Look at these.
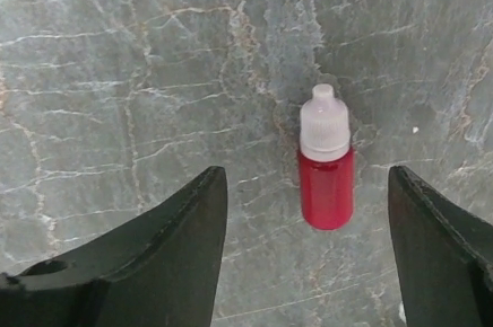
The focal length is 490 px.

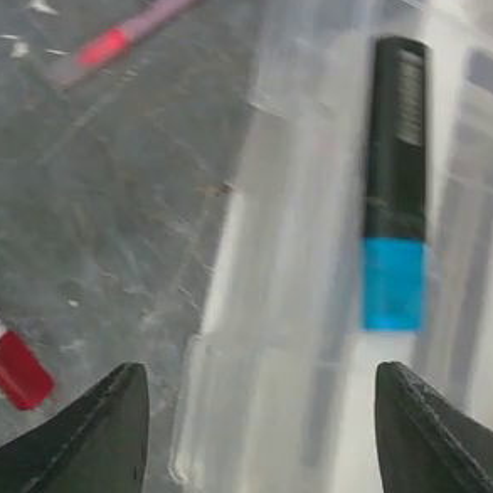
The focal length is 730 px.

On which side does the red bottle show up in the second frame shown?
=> left
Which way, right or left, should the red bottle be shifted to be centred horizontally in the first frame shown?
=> left
